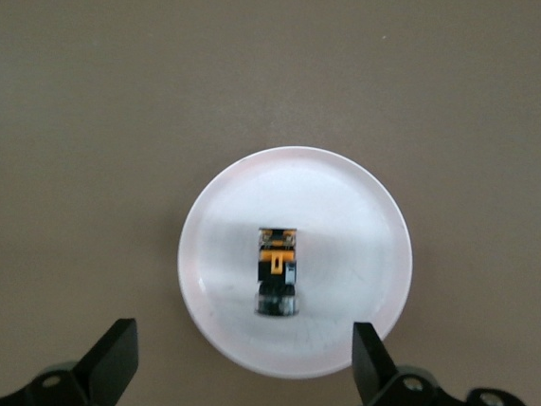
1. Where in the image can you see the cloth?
I can't spot any cloth.
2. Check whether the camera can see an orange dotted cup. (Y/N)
N
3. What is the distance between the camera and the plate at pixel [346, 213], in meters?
0.29 m
